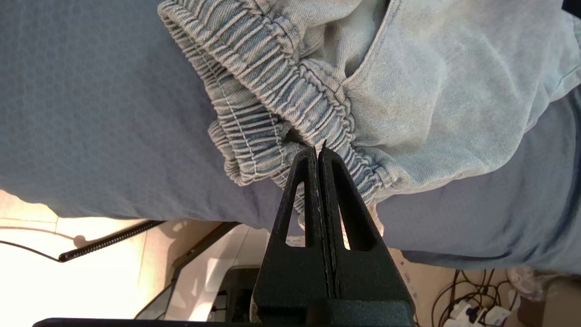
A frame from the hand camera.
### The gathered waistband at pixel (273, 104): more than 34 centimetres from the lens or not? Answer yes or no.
no

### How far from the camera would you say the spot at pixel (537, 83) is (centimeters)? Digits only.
29.3

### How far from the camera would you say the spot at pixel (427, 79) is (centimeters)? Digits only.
25.1

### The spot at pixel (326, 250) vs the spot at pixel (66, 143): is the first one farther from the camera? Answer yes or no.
no

